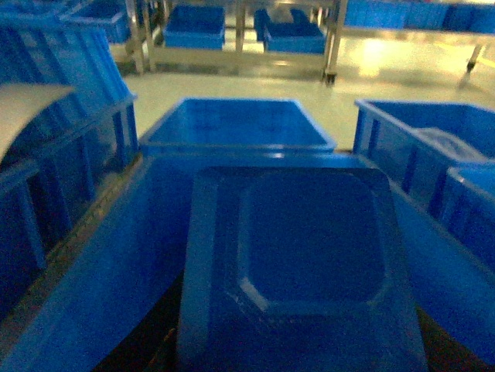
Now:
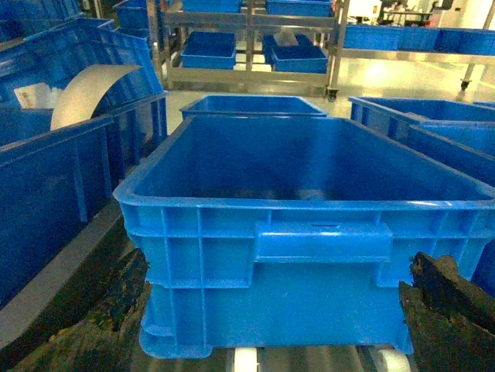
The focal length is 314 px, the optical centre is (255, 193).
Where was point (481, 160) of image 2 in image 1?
out of view
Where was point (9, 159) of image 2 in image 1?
out of view
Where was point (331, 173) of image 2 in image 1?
hidden
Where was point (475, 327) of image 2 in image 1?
on the gripper
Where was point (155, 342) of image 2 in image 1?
out of view
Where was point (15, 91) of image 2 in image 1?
out of view
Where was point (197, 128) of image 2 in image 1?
[159, 172]
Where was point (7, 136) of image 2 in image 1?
out of view
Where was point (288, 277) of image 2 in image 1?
out of view
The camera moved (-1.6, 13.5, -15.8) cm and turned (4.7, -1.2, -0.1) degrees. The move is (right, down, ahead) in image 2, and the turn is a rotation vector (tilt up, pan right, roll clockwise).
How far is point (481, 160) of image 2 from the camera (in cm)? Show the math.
Same point in image 1: out of view, so can't triangulate
Depth ≈ 40.2 cm
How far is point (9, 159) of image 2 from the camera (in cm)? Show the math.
Same point in image 1: out of view, so can't triangulate
Depth ≈ 33.7 cm
